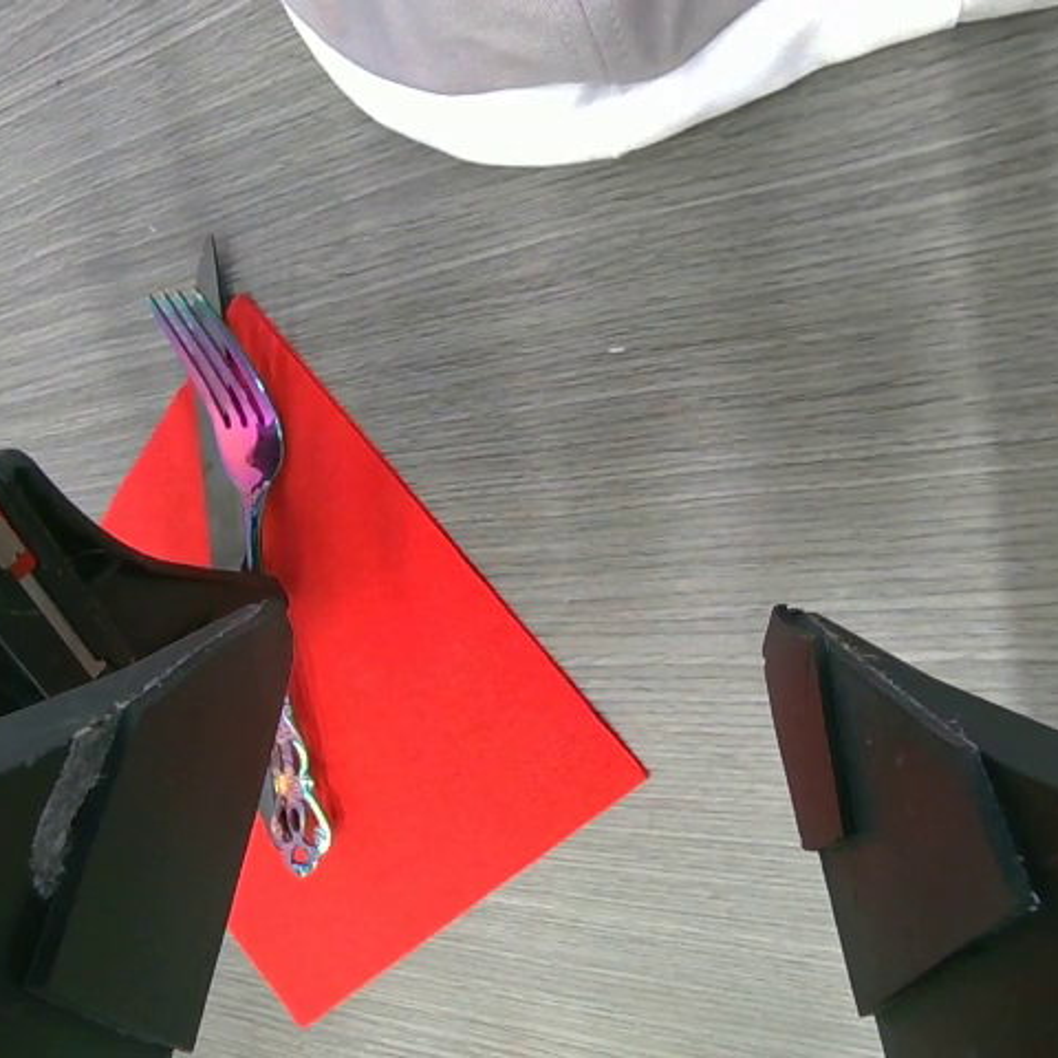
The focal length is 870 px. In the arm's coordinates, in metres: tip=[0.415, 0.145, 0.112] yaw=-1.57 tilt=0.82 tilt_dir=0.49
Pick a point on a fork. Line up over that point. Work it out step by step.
Fork: pixel (243, 417)
Where the gripper would land: (693, 542)
Gap right in the image ≈ -0.147 m
Gap up in the image ≈ 0.031 m
Image right, in the arm's axes = (cos(yaw), sin(yaw)) = (cos(-1.57), sin(-1.57)) = (0.001, -1.000)
Image up, in the arm's axes = (-sin(yaw), cos(yaw)) = (1.000, 0.001)
Move = gap right · image right + gap up · image up = -0.147 · (0.001, -1.000) + 0.031 · (1.000, 0.001) = (0.031, 0.147) m
Target = tip + move = (0.415, 0.145) + (0.031, 0.147) = (0.446, 0.292) m
Length of the move = √(0.031² + 0.147²) = 0.150 m
Already lined up (within 0.02 m)? 0.150 ≥ 0.02, so no
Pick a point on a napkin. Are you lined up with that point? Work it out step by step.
Napkin: pixel (463, 759)
Where the gripper would land: (693, 542)
Gap right in the image ≈ -0.075 m
Gap up in the image ≈ -0.079 m
Image right, in the arm's axes = (cos(yaw), sin(yaw)) = (cos(-1.57), sin(-1.57)) = (0.001, -1.000)
Image up, in the arm's axes = (-sin(yaw), cos(yaw)) = (1.000, 0.001)
Move = gap right · image right + gap up · image up = -0.075 · (0.001, -1.000) + (-0.079) · (1.000, 0.001) = (-0.079, 0.075) m
Target = tip + move = (0.415, 0.145) + (-0.079, 0.075) = (0.336, 0.220) m
Length of the move = √((-0.079)² + 0.075²) = 0.109 m
Lined up (within 0.02 m)? 0.109 ≥ 0.02, so no
